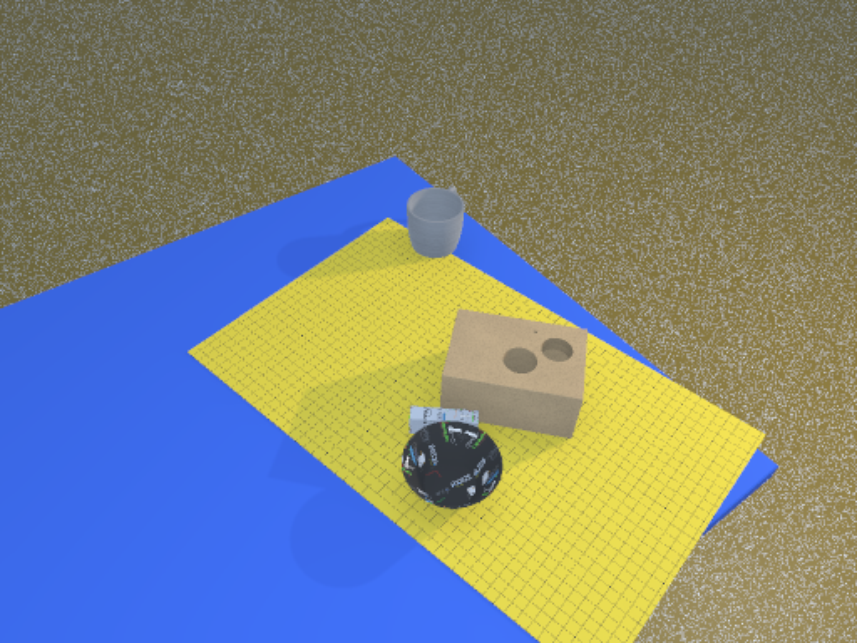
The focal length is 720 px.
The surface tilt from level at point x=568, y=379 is 0 degrees.
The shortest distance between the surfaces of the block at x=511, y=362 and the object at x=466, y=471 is 0.039 metres.
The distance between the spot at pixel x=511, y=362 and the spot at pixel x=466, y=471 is 0.151 metres.
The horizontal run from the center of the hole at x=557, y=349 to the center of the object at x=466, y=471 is 0.197 metres.
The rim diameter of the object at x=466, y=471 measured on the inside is 0.112 metres.
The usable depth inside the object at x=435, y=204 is 0.072 metres.
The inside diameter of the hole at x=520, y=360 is 0.042 metres.
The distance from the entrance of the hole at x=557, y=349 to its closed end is 0.022 metres.
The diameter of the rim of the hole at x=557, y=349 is 0.040 metres.
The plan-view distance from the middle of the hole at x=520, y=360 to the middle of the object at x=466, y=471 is 0.153 metres.
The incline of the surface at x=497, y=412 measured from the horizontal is 90 degrees.
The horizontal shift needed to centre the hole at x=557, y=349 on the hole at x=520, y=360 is 0.051 metres.
